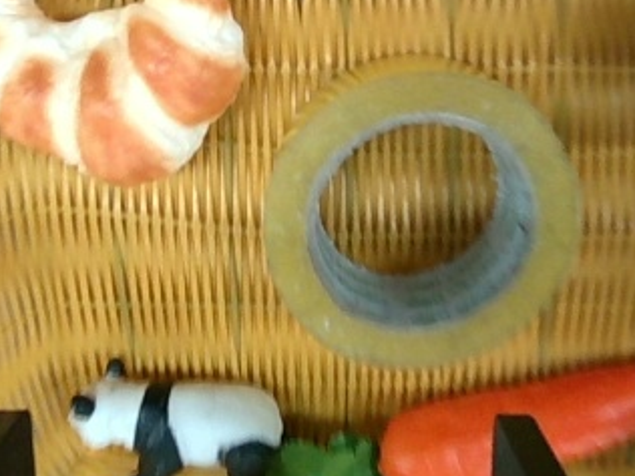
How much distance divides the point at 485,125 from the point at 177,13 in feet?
0.368

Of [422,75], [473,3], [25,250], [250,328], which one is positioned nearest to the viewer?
[422,75]

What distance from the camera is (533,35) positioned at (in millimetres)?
302

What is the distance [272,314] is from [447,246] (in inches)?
3.17

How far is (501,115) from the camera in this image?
0.264 meters

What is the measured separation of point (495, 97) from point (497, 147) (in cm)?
2.1

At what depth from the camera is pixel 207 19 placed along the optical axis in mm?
263

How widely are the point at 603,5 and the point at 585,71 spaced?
2.6cm

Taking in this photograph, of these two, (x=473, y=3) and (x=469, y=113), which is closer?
(x=469, y=113)

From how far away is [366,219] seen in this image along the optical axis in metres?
0.328

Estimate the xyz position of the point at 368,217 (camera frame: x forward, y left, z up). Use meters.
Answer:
(0.328, -0.021, 0.009)

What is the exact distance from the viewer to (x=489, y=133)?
268 millimetres

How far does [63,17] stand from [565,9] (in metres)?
0.195

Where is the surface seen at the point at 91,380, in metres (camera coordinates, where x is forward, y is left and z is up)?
(0.350, 0.100, -0.062)

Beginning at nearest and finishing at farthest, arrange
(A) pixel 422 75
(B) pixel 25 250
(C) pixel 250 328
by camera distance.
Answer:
(A) pixel 422 75, (B) pixel 25 250, (C) pixel 250 328

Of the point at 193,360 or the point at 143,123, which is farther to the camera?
the point at 193,360

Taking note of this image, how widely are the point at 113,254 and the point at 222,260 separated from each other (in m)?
0.046

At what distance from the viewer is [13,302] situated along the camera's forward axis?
0.323 m

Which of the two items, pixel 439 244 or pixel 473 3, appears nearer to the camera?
pixel 473 3

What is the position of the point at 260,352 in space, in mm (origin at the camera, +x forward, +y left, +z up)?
(348, 25, -50)

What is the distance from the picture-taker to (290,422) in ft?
1.176

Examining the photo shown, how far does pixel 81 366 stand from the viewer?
347mm

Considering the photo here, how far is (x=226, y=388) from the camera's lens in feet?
1.105
